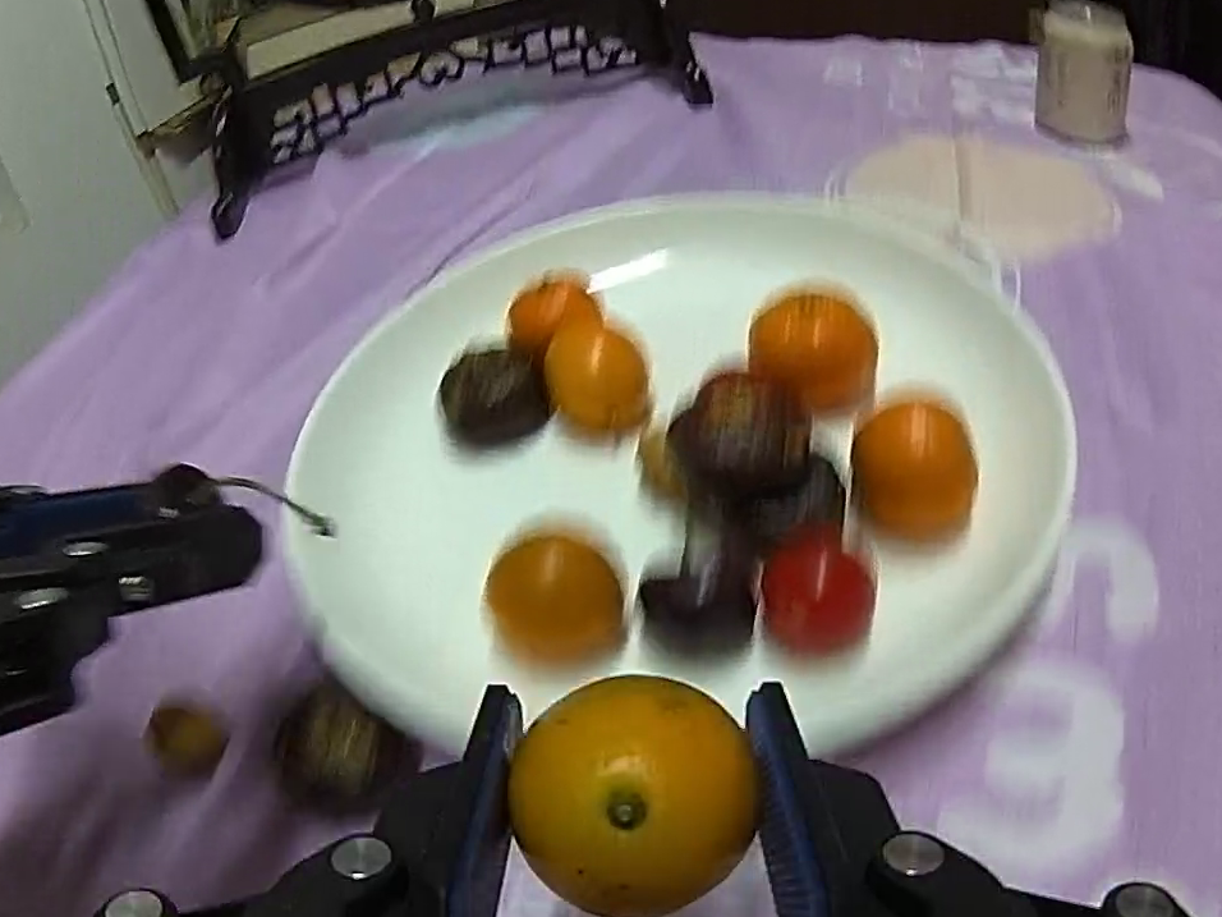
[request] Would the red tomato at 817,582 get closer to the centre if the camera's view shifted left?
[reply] no
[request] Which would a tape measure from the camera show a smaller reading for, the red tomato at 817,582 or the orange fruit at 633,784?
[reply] the orange fruit
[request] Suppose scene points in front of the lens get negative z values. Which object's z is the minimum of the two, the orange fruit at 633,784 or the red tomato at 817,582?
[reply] the red tomato
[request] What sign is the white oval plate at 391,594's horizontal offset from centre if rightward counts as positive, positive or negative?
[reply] negative
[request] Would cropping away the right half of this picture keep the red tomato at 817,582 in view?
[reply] no
